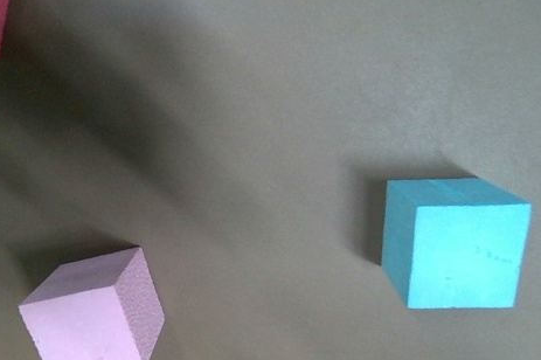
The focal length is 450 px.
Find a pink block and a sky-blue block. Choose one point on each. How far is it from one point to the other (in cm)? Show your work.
Pink block: pixel (94, 318), depth ≈ 26.1 cm
Sky-blue block: pixel (455, 233), depth ≈ 23.6 cm
Gap in the image plane ≈ 20.3 cm
Depth gap = 26.1 − 23.6 = 2.5 cm
Total distance = √(gap in the image plane² + depth gap²) = √(20.3² + 2.5²) = 20.5 cm
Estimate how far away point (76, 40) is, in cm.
26.5
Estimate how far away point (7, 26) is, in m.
0.26
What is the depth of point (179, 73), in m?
0.27
